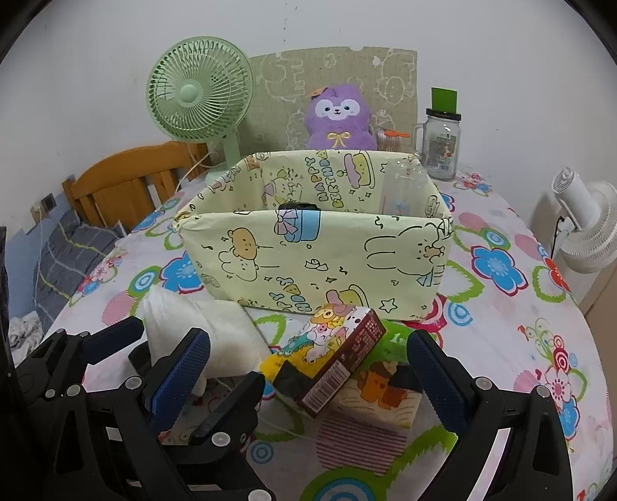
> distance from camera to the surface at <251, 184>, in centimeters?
27.3 cm.
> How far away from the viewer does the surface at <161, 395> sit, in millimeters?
61 mm, roughly.
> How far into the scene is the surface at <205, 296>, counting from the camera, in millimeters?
The camera is 234 mm from the surface at <205, 296>.
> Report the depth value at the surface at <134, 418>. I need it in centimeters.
It's about 4.8 cm away.
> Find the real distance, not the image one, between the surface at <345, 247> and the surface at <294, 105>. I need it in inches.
Roughly 20.3 in.
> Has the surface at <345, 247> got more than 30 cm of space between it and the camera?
No.
